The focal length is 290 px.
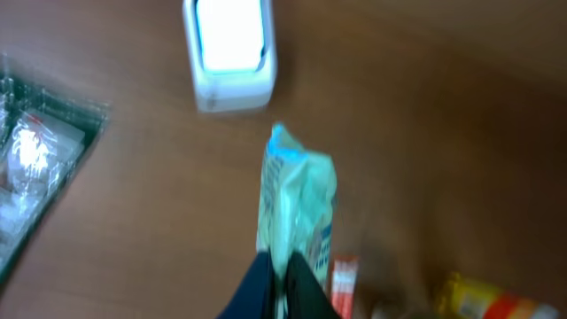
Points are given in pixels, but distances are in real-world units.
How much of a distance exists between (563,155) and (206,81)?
1.972 feet

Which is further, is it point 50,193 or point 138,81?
point 138,81

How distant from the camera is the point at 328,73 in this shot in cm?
41.3

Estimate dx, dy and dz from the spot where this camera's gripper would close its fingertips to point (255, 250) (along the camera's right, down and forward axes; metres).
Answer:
(-0.031, 0.078, 0.259)

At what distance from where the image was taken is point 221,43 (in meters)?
0.305

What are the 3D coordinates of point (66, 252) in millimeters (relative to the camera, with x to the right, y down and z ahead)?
(-234, 102, 309)

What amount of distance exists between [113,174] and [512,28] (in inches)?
22.02

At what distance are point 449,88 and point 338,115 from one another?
0.665 ft

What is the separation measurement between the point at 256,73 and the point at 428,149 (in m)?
0.286

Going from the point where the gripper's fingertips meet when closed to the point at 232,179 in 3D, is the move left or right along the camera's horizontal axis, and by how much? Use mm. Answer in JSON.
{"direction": "left", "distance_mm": 60}

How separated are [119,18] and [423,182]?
46.9 centimetres

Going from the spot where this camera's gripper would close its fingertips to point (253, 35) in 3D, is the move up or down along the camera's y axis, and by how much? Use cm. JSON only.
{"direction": "up", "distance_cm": 17.0}

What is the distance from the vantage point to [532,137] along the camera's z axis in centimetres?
48.3

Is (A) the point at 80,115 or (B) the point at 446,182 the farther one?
(B) the point at 446,182

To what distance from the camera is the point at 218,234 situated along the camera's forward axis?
347mm

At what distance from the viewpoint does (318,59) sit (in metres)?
0.412

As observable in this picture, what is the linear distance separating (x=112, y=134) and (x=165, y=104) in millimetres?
70

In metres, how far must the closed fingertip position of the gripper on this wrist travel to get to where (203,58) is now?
0.265

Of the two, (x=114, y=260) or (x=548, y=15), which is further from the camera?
(x=548, y=15)

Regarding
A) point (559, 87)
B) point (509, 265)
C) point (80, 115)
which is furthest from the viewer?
point (559, 87)

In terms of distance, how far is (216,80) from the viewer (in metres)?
0.310

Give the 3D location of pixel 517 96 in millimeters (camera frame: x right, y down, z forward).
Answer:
(407, -108, 488)

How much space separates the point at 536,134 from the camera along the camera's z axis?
19.11 inches

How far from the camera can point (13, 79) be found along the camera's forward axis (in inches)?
12.62

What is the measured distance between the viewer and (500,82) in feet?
1.587

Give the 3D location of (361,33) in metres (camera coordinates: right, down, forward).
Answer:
(0.122, -0.191, 0.435)

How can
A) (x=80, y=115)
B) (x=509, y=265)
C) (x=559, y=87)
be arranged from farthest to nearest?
(x=559, y=87) → (x=509, y=265) → (x=80, y=115)
